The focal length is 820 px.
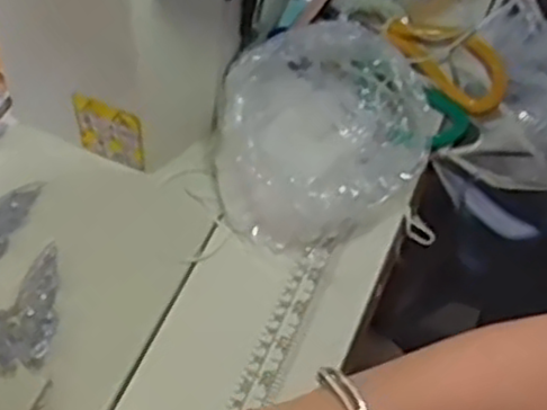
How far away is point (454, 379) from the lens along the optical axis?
13.30 inches

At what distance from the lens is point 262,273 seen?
53.1cm

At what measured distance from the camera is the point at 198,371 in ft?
1.79

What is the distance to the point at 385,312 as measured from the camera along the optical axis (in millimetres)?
796

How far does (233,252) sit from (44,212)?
0.416 ft

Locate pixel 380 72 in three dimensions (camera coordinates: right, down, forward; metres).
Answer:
(0.070, -0.087, 0.542)

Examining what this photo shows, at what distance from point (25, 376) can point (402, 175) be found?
261mm

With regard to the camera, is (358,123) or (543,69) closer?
(358,123)

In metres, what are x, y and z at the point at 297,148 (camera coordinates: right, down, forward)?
(0.016, -0.038, 0.549)

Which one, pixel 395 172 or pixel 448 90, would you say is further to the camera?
pixel 448 90

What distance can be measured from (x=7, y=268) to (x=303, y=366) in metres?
0.20

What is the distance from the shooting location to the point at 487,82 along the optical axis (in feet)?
1.96

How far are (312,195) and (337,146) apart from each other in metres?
0.07

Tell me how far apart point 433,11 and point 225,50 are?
18.9 cm

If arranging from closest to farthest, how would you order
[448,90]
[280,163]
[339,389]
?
[339,389], [280,163], [448,90]

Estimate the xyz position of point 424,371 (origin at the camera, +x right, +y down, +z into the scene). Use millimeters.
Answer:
(63, 69, 347)

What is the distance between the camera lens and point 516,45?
621mm

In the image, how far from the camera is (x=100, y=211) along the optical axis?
0.55 meters

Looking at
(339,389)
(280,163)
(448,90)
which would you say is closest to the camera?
(339,389)

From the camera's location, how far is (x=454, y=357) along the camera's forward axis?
1.149 ft

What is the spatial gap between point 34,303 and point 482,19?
0.40 m

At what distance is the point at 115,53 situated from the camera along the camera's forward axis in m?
0.48
